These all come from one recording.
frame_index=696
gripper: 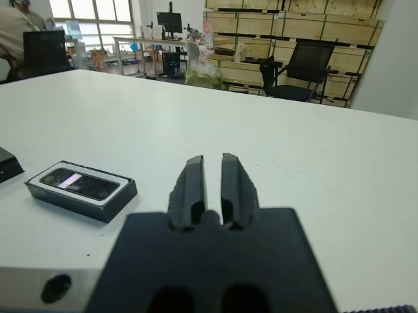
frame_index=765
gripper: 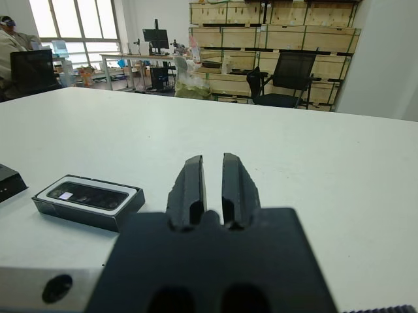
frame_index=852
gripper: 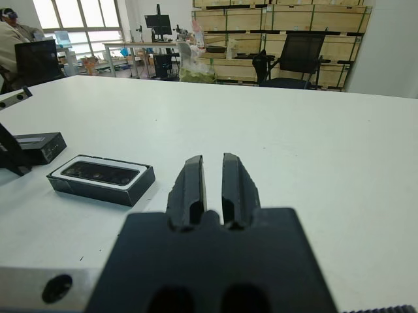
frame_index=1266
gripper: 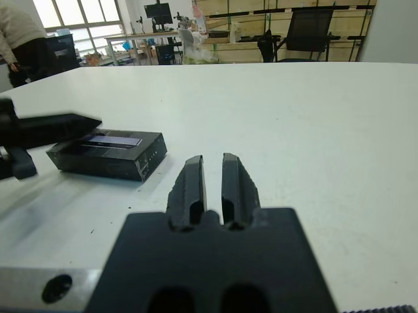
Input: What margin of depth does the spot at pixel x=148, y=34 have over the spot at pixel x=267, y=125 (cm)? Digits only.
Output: 264
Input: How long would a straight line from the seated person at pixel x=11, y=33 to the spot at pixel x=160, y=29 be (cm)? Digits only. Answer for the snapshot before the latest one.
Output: 220
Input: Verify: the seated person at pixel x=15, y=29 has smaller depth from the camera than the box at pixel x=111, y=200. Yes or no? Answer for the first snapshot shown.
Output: no
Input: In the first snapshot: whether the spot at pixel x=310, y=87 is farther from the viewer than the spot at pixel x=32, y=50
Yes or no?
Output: yes
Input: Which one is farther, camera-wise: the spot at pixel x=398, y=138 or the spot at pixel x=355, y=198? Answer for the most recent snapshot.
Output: spot at pixel x=398, y=138
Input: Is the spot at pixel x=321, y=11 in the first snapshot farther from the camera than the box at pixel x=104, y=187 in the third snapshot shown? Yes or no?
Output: yes
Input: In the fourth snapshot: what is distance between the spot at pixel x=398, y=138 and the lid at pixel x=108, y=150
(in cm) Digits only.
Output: 32
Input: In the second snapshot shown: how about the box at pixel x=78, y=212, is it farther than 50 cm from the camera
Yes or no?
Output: no
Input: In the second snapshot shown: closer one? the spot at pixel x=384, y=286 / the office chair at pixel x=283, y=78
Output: spot at pixel x=384, y=286
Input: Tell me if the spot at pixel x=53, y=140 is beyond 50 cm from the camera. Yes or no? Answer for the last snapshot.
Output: no
